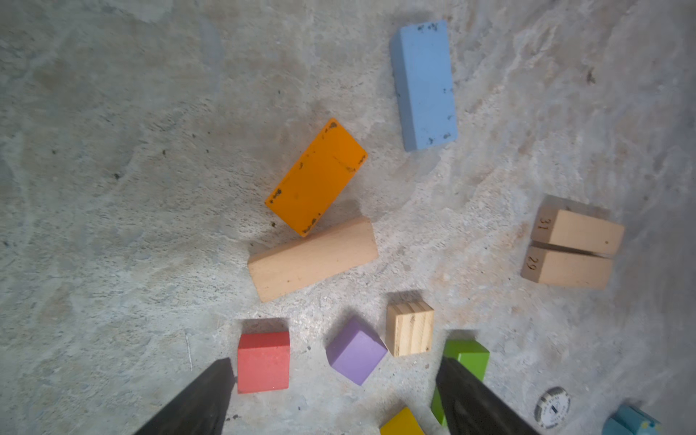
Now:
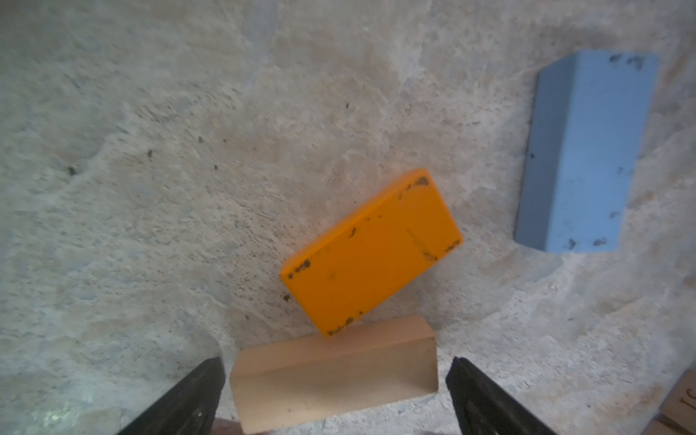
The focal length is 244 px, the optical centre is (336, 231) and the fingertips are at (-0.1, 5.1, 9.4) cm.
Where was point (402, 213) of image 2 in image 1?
[326, 147]
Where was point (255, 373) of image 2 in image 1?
[262, 258]
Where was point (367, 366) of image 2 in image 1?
[332, 246]
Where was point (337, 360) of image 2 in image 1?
[313, 246]
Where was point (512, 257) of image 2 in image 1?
[408, 162]
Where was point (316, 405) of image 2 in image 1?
[304, 276]
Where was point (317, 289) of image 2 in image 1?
[289, 206]
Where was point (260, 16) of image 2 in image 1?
[212, 50]
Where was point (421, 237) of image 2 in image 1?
[342, 158]
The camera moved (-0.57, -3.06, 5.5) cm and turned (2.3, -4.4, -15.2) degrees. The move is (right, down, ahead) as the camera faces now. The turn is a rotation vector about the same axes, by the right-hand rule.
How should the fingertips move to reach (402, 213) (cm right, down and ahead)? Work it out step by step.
Match in image 1: (326, 147)
Lens distortion: small, but non-square pixels can throw off triangulation
Depth by eye: about 7.9 cm
Right of the camera = (x - centre x) * depth / focal length = (402 - 336) * 7.9 / 244 = 2.1 cm
Down from the camera = (y - centre y) * depth / focal length = (213 - 231) * 7.9 / 244 = -0.6 cm
Offset = (right, down, depth) - fingertips = (2.1, -0.6, 7.9) - (-0.1, 5.1, 9.4) = (2.2, -5.7, -1.5) cm
Is that point where the fingertips would close? no
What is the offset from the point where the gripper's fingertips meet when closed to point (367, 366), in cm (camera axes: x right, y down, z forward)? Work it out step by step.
Match in image 1: (332, 246)
Lens distortion: small
Corrected for the turn = (332, 246) rotated by (-2.3, 4.4, 15.2) degrees = (345, 257)
Disparity in y = 257 - 366 = -109 px
Pixels from centre = 257 - 231 = 26 px
Depth = (focal length * move down - pixels from centre * move ahead) / disparity = (244 * (-3.06) - 26 * 5.5) / (-109) = (-746.64 - 143) / (-109) = -889.64 / (-109) = 8.2 cm
Right of the camera: about 1.1 cm
Down from the camera: about 4.2 cm
Offset = (right, down, depth) - fingertips = (1.1, 4.2, 8.2) - (-0.1, 5.1, 9.4) = (1.2, -0.9, -1.2) cm
Is that point where the fingertips would close? maybe
